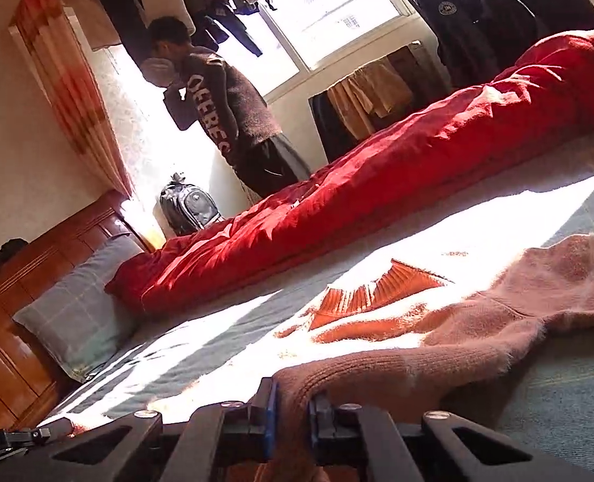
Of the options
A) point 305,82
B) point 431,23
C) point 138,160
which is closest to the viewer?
point 431,23

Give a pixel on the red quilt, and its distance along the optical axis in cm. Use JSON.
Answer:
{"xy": [385, 183], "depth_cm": 82.8}

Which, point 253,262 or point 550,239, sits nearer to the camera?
point 550,239

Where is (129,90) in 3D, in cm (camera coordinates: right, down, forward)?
(-109.3, -103.3, 235.9)

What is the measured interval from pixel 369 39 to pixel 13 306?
2371mm

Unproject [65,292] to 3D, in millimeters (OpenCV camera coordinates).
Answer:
(-889, 174, 1343)

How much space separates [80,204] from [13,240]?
1.424 feet

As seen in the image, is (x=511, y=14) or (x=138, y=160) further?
(x=138, y=160)

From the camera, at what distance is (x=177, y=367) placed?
2.704ft

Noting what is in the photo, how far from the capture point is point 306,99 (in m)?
2.567

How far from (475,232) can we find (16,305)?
154.6cm

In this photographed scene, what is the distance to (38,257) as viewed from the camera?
1436mm

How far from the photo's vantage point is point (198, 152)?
8.854 feet

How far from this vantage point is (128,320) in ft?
4.733

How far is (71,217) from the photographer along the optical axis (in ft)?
5.436

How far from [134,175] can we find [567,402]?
2.276m

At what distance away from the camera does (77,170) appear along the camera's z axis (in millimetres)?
1809

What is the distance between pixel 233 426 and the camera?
0.298 ft

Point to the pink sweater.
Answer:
(493, 333)
